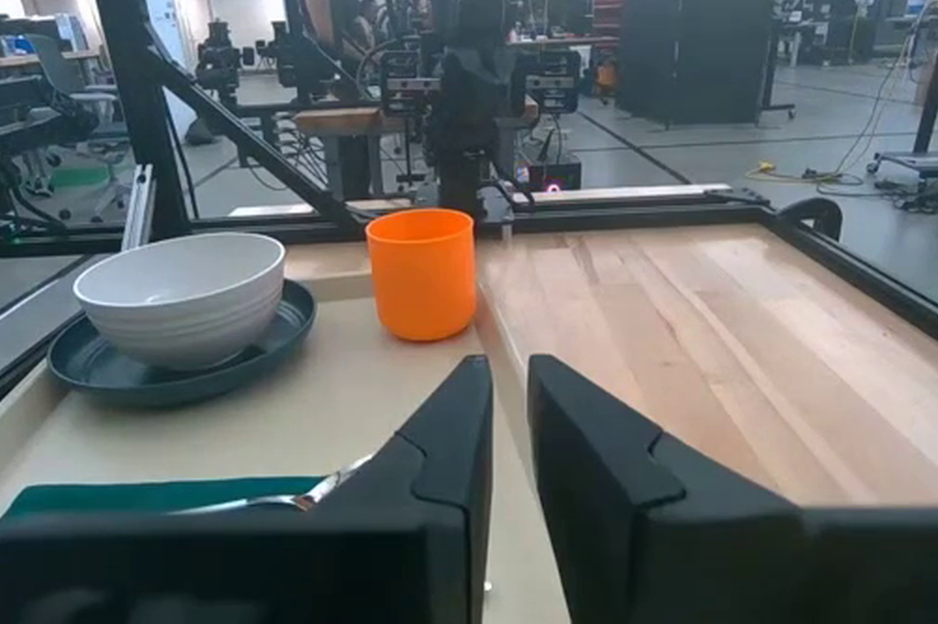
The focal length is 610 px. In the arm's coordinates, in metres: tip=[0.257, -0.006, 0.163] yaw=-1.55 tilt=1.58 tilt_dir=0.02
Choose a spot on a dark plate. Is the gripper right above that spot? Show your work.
Dark plate: at (122, 382)
Where the gripper would land: below the image
Gap right in the image ≈ -0.270 m
Gap up in the image ≈ 0.298 m
Image right, in the arm's axes = (cos(yaw), sin(yaw)) = (cos(-1.55), sin(-1.55)) = (0.021, -1.000)
Image up, in the arm's axes = (-sin(yaw), cos(yaw)) = (1.000, 0.021)
Move = gap right × image right + gap up × image up = -0.270 × (0.021, -1.000) + 0.298 × (1.000, 0.021) = (0.292, 0.276) m
New position = tip + move = (0.257, -0.006) + (0.292, 0.276) = (0.549, 0.270) m
Distance to move = √(0.292² + 0.276²) = 0.402 m
Lined up (within 0.02 m)? 0.402 ≥ 0.02, so no
